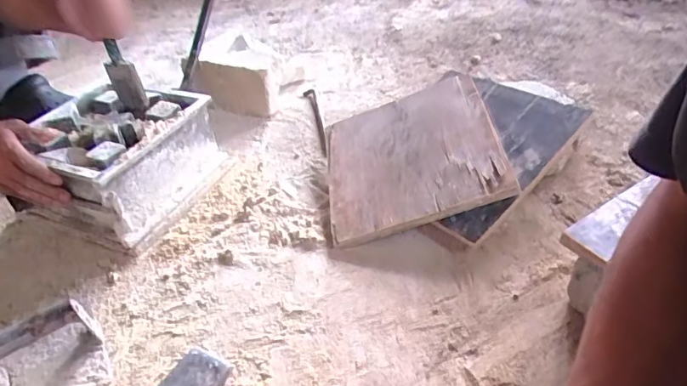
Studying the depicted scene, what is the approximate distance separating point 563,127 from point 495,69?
16.02 inches

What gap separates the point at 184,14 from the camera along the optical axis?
53.00 inches

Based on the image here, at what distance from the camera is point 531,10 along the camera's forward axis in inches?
51.57

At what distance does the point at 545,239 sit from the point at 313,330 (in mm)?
323

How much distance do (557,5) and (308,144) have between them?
87.7cm

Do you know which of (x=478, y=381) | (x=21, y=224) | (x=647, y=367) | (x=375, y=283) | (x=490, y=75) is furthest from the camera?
(x=490, y=75)

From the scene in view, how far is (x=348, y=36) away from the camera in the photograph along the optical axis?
1232 mm

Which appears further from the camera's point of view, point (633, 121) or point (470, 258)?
point (633, 121)

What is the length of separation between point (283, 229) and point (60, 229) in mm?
318

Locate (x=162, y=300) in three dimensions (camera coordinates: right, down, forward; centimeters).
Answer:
(-22.4, 13.3, 61.6)

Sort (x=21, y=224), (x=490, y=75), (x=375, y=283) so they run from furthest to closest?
1. (x=490, y=75)
2. (x=21, y=224)
3. (x=375, y=283)

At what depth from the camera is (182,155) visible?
722mm

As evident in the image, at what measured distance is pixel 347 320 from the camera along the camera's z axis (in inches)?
22.88

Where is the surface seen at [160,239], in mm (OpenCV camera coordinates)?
(-255, 65, 693)

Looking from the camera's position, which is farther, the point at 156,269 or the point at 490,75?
the point at 490,75

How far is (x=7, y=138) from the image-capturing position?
0.632 meters

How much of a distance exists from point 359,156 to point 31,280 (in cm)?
49.1

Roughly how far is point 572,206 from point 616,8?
0.844 metres

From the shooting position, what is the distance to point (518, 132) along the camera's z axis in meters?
0.696

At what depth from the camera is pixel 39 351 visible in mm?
556

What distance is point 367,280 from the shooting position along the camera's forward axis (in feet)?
2.037

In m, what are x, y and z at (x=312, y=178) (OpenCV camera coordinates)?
(-0.049, -0.022, 0.789)

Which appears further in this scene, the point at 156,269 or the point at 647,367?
the point at 156,269
